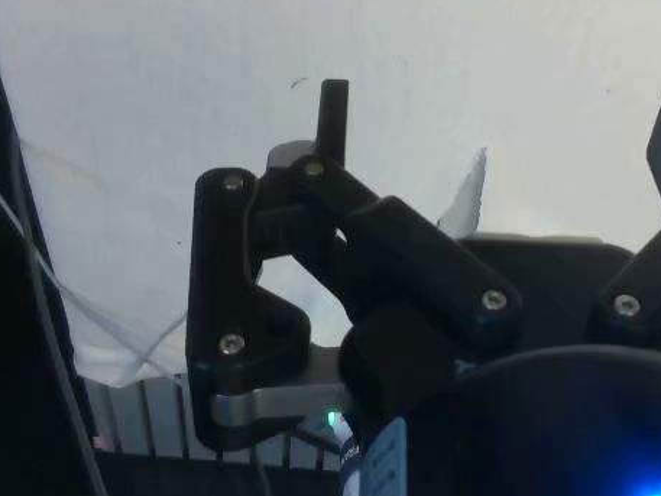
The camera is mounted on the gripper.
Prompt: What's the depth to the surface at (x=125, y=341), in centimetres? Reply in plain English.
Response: The surface at (x=125, y=341) appears at a camera distance of 91 centimetres.

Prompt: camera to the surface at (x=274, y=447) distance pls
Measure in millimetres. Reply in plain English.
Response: The surface at (x=274, y=447) has a depth from the camera of 1045 millimetres.

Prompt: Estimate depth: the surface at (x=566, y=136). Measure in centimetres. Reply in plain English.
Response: The depth of the surface at (x=566, y=136) is 67 centimetres.

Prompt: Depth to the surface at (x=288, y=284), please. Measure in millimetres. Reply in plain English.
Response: The estimated depth of the surface at (x=288, y=284) from the camera is 820 millimetres.

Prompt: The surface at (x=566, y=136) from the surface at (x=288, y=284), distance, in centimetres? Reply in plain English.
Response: Between the surface at (x=566, y=136) and the surface at (x=288, y=284), the distance is 29 centimetres.

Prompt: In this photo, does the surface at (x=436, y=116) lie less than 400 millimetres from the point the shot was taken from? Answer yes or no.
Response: no

